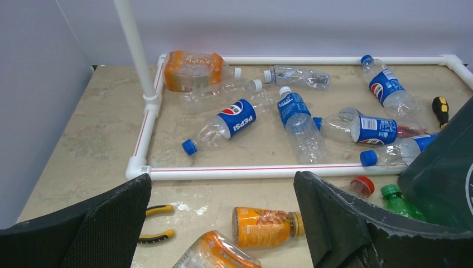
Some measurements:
| the green bottle at (396, 205) distance from fingertips | 0.402 m |
| fingers to the orange juice bottle at (263, 227) forward along the approach axis | 0.061 m |
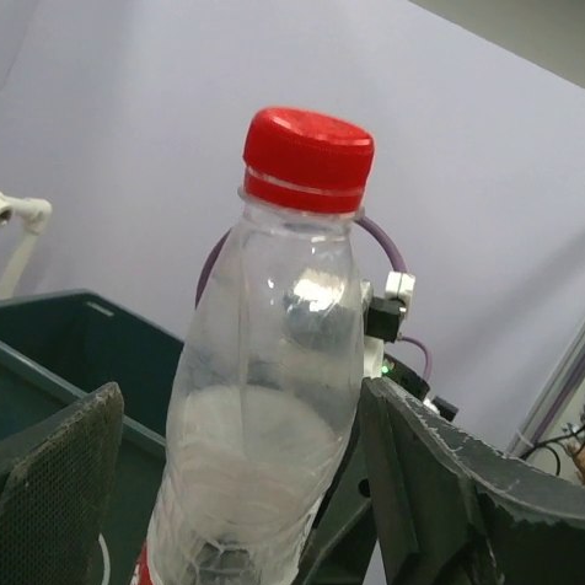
| the cap distance from fingertips | 0.066 m |
